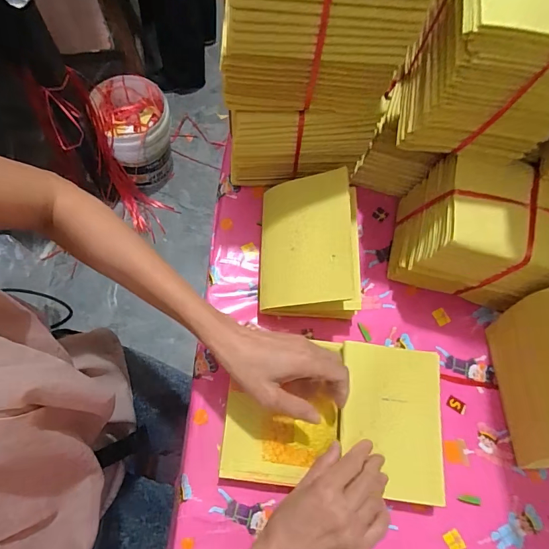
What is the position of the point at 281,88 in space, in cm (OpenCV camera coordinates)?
(0.3, -18.0, 38.2)

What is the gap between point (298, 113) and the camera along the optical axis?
1.354ft

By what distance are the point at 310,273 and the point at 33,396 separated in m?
0.291

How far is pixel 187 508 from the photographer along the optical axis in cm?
38.2

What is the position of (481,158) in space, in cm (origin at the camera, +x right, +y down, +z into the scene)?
(20.7, -11.6, 41.7)

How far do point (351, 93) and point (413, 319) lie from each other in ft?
0.921

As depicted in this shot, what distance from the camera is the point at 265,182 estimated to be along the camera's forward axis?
52.6 cm

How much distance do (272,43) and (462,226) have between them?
0.816ft

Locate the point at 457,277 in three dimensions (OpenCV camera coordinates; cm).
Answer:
(20.4, 0.5, 45.4)

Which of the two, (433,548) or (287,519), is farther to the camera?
(433,548)

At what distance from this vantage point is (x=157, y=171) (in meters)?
1.288

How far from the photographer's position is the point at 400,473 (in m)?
0.404

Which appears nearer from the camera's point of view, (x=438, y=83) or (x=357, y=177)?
(x=438, y=83)

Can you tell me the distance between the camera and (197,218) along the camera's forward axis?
134.5 cm

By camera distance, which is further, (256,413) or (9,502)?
(256,413)

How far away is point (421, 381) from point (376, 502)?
0.139 m

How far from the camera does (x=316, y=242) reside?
437 millimetres

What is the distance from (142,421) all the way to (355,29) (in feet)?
1.819

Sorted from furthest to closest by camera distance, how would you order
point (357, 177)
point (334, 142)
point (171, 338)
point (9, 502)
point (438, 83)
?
point (171, 338) > point (357, 177) > point (334, 142) > point (438, 83) > point (9, 502)

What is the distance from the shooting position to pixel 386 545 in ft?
1.336

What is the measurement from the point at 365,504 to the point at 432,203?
0.319 m

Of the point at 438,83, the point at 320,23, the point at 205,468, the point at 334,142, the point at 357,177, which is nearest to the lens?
the point at 320,23

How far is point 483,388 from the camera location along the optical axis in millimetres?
483
